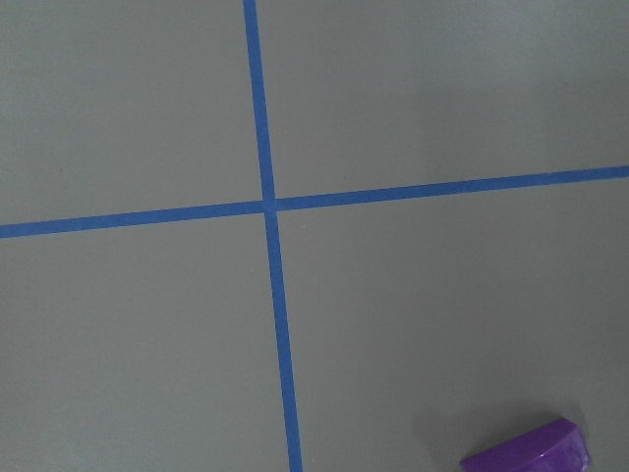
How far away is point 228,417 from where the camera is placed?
354mm

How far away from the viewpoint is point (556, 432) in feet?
1.156

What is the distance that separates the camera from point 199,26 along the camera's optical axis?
1.205 ft

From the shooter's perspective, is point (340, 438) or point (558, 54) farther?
point (558, 54)

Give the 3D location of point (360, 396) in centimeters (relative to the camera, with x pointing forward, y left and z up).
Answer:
(36.1, -3.6, -12.5)

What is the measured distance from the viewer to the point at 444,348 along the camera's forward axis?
1.202 feet

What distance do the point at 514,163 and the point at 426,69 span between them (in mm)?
107

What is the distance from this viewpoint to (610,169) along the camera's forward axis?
38.1 centimetres

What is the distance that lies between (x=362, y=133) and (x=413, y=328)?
0.163 meters

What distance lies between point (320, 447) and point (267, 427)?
0.146 feet

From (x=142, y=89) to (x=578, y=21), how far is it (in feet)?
1.207

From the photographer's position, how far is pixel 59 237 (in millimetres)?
353

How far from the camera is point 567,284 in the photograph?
14.76 inches

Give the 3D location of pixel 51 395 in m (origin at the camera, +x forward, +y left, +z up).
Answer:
(0.347, 0.201, -0.120)

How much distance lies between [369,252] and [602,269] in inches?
7.70

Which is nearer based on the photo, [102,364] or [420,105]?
[102,364]

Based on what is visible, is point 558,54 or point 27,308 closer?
point 27,308

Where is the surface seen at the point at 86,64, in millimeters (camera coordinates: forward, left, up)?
(361, 180, 138)

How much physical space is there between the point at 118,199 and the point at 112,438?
0.183 metres

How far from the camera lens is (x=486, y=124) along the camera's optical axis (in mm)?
377

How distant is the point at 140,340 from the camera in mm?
353
